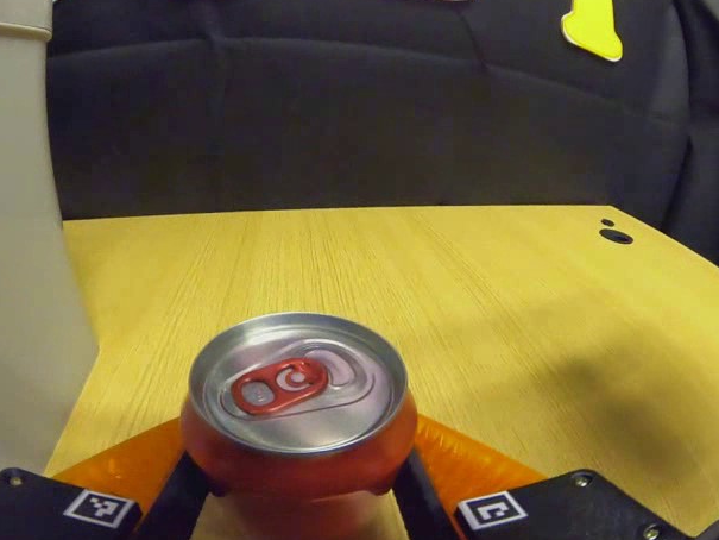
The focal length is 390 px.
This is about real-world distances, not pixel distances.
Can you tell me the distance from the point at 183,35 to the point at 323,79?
7.06 inches

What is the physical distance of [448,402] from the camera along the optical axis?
0.774 ft

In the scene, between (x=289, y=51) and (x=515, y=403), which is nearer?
(x=515, y=403)

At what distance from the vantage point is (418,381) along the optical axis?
0.836 feet

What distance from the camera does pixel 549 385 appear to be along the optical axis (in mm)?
245

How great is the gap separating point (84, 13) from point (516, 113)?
1.912ft

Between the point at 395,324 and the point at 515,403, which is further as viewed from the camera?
the point at 395,324

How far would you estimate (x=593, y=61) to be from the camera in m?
0.416

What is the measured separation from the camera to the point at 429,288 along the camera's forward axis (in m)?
0.362

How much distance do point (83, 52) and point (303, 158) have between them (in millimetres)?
331

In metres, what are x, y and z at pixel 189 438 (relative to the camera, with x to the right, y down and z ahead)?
(-0.046, 0.056, 0.092)

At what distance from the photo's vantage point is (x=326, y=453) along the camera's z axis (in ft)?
0.276

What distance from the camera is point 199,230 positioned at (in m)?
0.455

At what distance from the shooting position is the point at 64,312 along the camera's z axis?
0.198 meters

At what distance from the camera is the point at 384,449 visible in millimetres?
94

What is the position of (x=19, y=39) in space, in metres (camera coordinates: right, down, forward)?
(-0.175, -0.140, 0.102)

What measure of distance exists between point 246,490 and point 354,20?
47.7 cm

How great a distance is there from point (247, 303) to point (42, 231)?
19.4 cm

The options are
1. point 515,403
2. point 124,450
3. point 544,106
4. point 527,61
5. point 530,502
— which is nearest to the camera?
point 530,502

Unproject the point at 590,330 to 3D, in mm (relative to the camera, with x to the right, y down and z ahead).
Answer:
(213, 64, 299)

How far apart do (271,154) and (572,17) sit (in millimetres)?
502

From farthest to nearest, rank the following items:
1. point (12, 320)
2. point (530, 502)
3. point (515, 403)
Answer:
point (515, 403)
point (12, 320)
point (530, 502)
